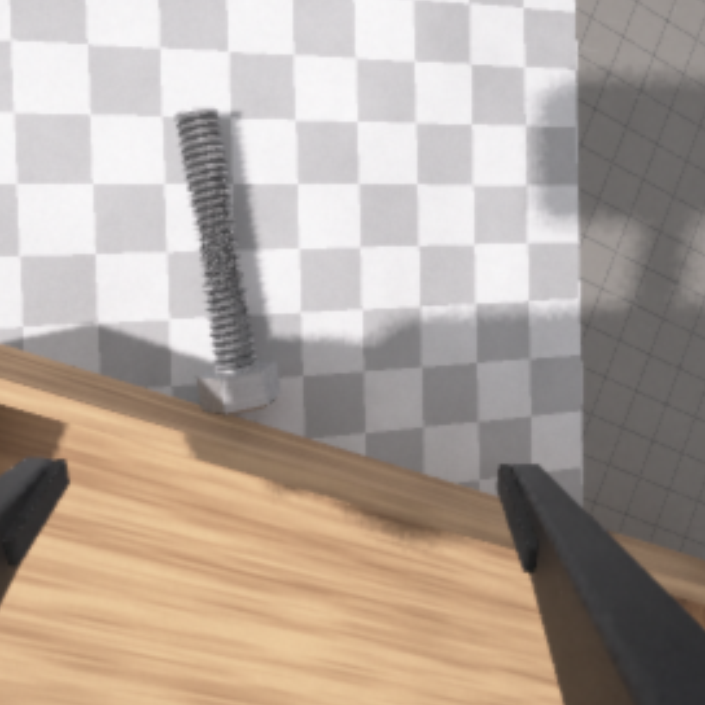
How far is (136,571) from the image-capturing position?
187 millimetres

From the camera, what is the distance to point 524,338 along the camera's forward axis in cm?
21.3

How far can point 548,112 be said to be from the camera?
0.670ft

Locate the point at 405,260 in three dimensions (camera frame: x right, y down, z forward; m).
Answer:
(0.016, -0.029, 0.198)

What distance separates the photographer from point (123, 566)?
18.6 cm

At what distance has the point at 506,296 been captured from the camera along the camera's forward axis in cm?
20.9

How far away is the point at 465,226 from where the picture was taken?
0.663 feet

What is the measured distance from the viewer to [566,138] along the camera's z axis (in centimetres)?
20.7

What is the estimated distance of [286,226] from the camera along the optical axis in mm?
187

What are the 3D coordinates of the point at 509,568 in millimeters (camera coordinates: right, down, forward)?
(49, 66, 219)

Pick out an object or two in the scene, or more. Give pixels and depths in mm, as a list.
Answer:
- bolt (226, 307): 172 mm
